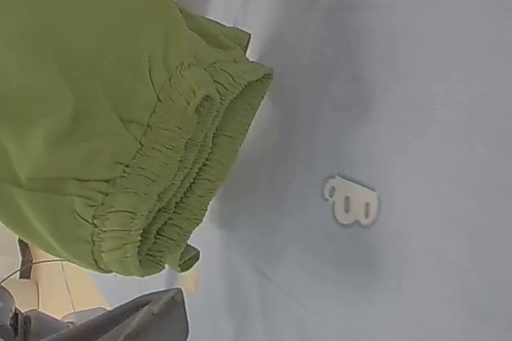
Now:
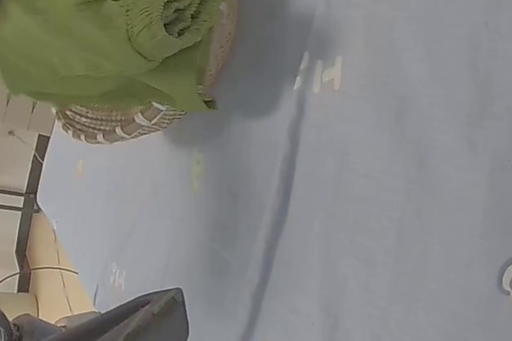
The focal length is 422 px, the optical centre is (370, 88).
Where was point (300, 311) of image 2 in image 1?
[211, 228]
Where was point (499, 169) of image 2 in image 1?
[329, 114]
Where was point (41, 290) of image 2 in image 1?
[42, 279]
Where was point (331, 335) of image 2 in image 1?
[228, 243]
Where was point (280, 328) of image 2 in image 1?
[199, 243]
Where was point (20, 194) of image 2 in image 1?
hidden
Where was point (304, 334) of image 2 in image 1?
[212, 245]
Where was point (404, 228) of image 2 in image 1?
[274, 160]
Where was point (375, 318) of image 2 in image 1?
[253, 227]
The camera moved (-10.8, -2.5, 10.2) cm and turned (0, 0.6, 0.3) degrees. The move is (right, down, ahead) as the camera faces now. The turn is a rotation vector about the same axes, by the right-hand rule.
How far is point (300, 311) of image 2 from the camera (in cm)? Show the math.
Same point in image 1: (211, 228)
Lens distortion: too large to triangulate
Estimated depth ≈ 28.8 cm
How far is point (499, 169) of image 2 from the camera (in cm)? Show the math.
Same point in image 1: (329, 114)
Lens distortion: small
With the camera's turn undone = (329, 114) rotated by (0, -0.6, -0.3) degrees = (325, 114)
Shift in x = 325 − 499 = -174 px
Pixels from centre = 325 − 370 = -45 px
Depth = (focal length × move right − pixels from centre × move ahead) / shift = (422 × (-10.8) − (-45) × 10.2) / (-174) = (-4557.6 − (-459)) / (-174) = -4098.6 / (-174) = 23.6 cm
